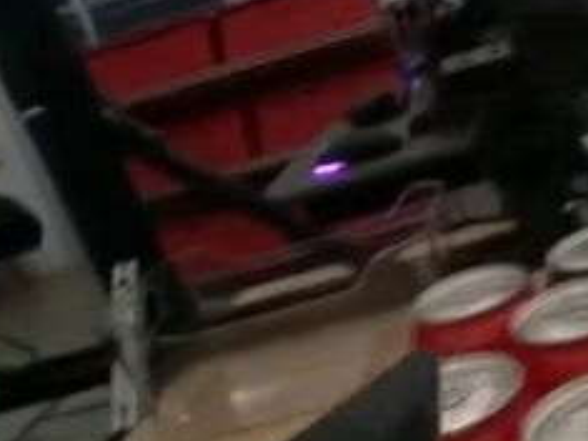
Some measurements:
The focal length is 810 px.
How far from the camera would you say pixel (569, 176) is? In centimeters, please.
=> 69.8 cm.
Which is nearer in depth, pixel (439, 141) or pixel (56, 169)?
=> Pixel (56, 169).
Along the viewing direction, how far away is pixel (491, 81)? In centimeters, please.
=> 51.9 cm.
